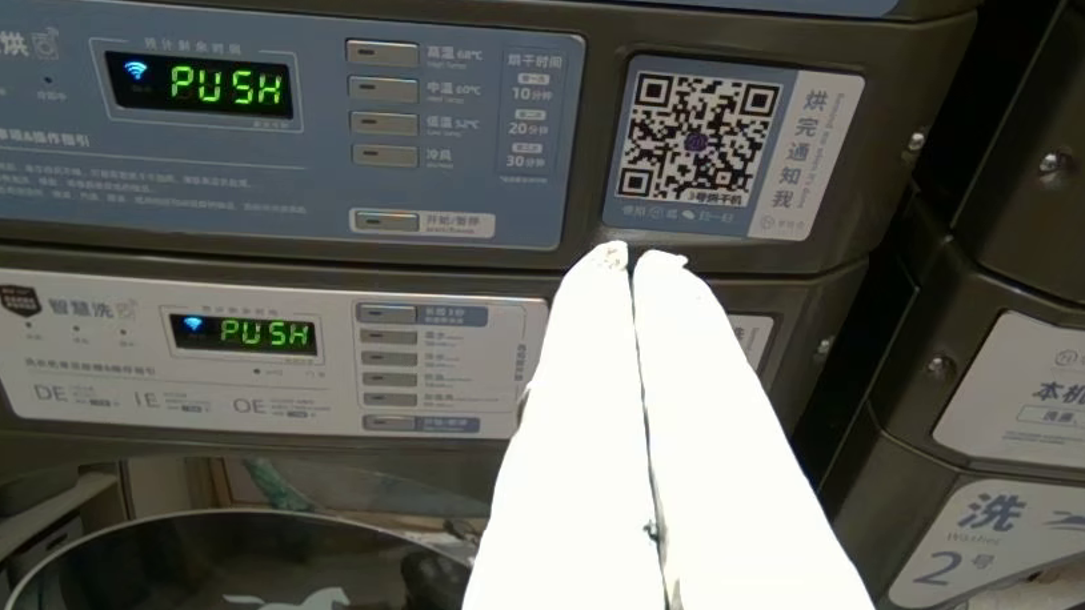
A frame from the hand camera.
The wider of the matt white label at (1079, 398) and the QR sticker at (700, 119) in real life is the matt white label.
The side of the image the QR sticker at (700, 119) must move toward to reach the matt white label at (1079, 398) is the right.
the on-screen vertical direction for getting the matt white label at (1079, 398) to the QR sticker at (700, 119) is up
